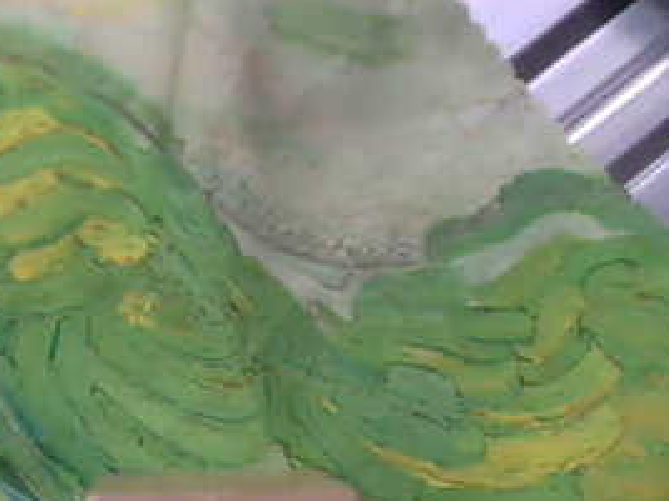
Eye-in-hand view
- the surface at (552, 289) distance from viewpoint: 0.315 m.
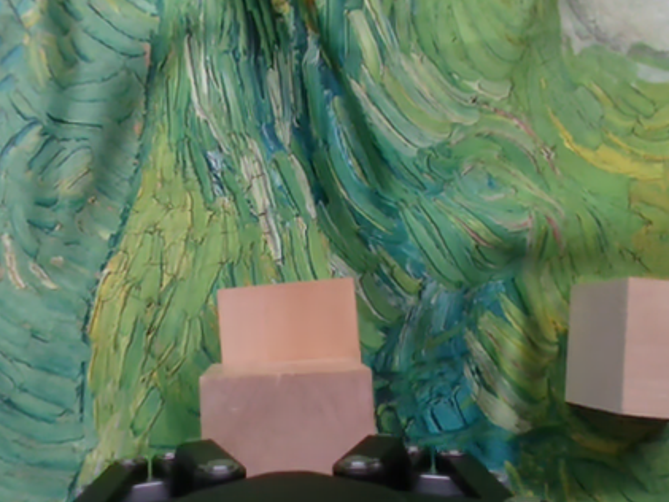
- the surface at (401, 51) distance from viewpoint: 0.372 m.
